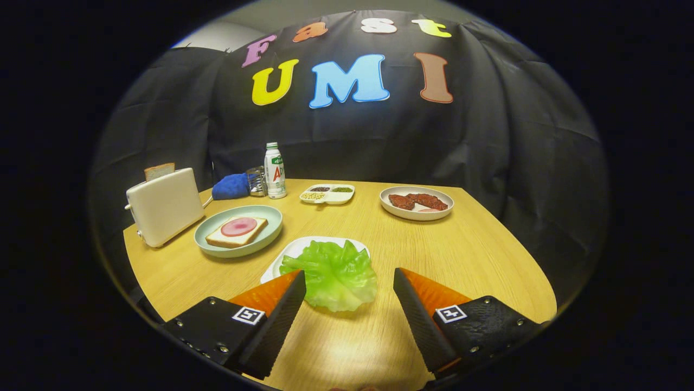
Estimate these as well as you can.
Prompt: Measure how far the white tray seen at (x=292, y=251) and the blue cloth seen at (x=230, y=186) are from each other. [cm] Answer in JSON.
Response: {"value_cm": 46.5}

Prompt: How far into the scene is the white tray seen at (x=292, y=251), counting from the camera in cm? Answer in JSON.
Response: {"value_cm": 27.8}

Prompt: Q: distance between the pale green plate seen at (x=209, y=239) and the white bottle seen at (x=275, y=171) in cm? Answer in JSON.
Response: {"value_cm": 33.5}

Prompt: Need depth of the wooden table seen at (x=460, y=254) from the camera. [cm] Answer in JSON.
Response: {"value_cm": 25.7}

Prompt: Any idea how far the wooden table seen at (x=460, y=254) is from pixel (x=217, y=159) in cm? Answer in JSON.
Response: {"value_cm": 133.4}

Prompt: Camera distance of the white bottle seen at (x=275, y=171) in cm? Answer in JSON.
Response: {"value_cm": 52.6}

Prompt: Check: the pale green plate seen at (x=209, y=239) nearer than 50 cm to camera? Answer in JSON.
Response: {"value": true}

